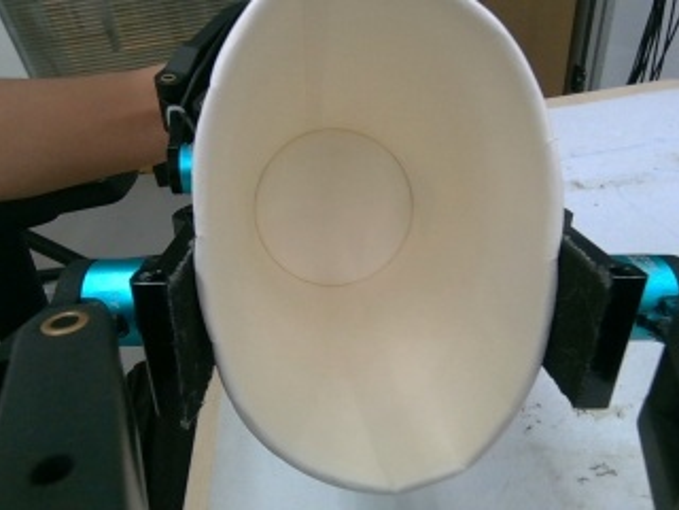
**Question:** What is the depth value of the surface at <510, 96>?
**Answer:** About 0.091 meters from the camera.

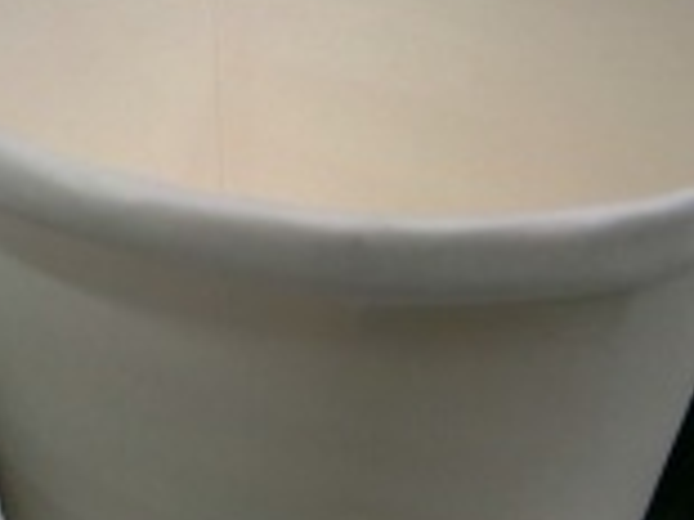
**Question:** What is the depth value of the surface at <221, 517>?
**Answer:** About 0.060 meters from the camera.

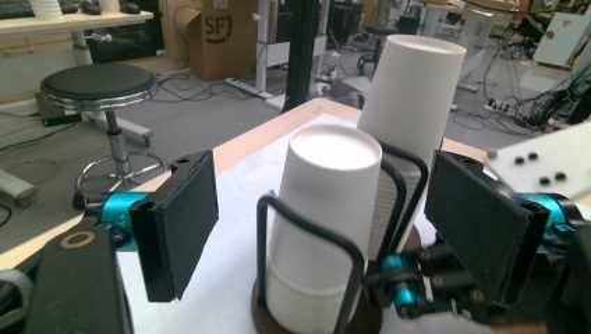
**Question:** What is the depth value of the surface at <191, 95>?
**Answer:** About 2.217 meters from the camera.

